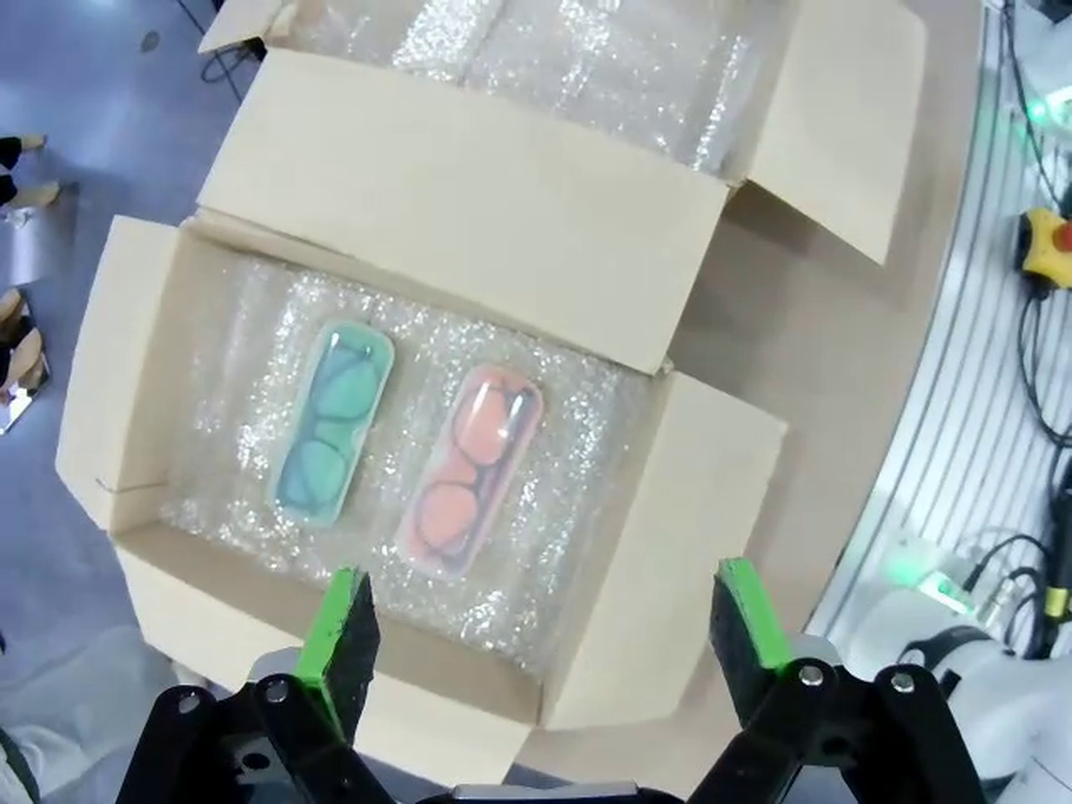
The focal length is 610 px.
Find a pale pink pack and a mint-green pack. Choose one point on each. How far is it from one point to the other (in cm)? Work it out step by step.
Pale pink pack: at (471, 464), depth ≈ 45.8 cm
Mint-green pack: at (332, 421), depth ≈ 46.1 cm
Offset across the image ≈ 11.6 cm
Depth offset = 46.1 - 45.8 = 0.3 cm
Distance = √(offset across the image² + depth offset²) = √(11.6² + 0.3²) = 11.6 cm
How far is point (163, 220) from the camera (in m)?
1.381
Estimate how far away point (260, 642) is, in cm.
39.1
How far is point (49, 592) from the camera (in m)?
1.425
